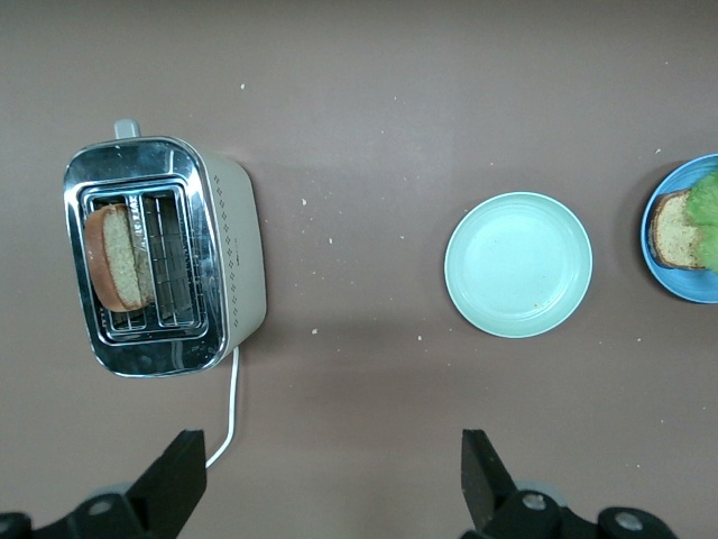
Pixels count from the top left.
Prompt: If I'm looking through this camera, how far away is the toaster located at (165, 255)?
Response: around 47.7 cm

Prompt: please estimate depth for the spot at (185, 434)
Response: around 14.7 cm

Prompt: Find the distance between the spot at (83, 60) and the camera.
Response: around 59.4 cm

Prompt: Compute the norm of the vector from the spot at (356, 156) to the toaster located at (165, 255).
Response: around 27.9 cm

